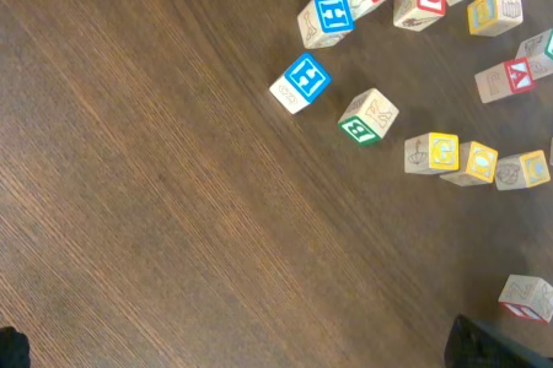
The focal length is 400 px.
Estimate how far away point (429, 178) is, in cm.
36.7
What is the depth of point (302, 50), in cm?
34.0
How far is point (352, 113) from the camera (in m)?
0.324
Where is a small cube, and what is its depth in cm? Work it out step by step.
Location: (529, 298)
Edge pixels: (521, 317), (538, 277)
Apparent size = √((538 − 521)² + (317 − 277)²) = 43 px
Actual size ≈ 4.1 cm
Depth = focal length × actual size / apparent size = 400 × 4.1 / 43 = 38.1 cm
